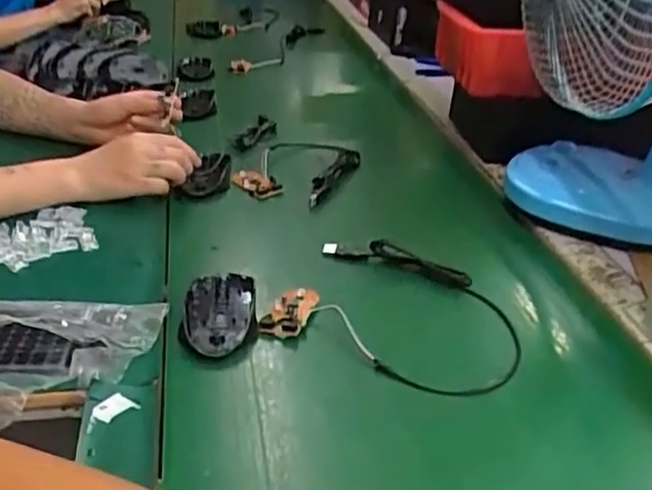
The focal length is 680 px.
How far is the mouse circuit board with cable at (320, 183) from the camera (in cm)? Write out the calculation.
Edges: (232, 180), (360, 156)
Physical span ≈ 16.8 cm
Apparent span = √((360 − 232)² + (180 − 156)²) = 130 px
Depth = focal length × physical span ÷ apparent span = 680 × 16.8 ÷ 130 = 87.9 cm
